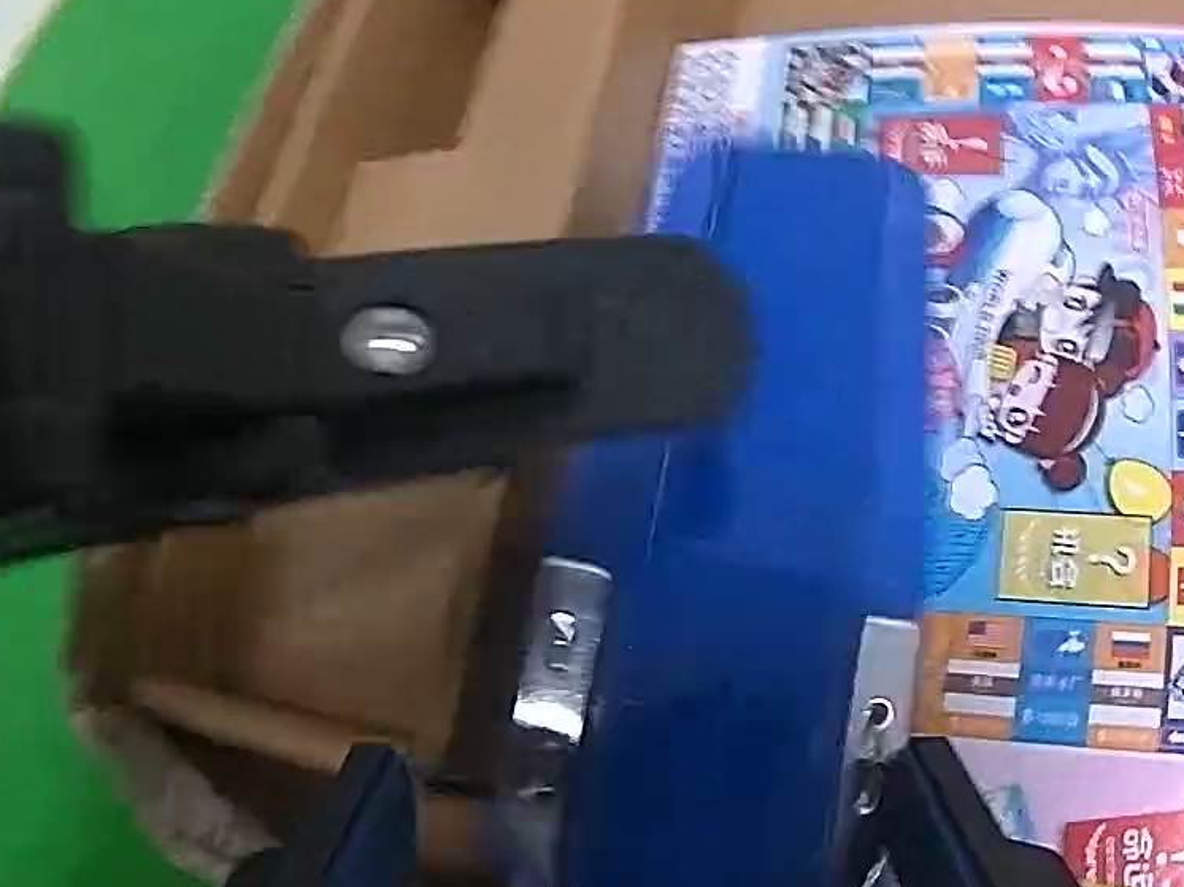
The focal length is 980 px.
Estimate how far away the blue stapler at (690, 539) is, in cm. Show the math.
Physical size ≈ 5.6 cm
Edge pixels: (552, 521), (921, 571)
Apparent size = sqrt((921 - 552)^2 + (571 - 521)^2) = 372 px
Distance from the camera = focal length * physical size / apparent size = 980 * 5.6 / 372 = 14.8 cm
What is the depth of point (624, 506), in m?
0.148
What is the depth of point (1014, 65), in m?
0.170
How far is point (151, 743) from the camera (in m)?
0.177
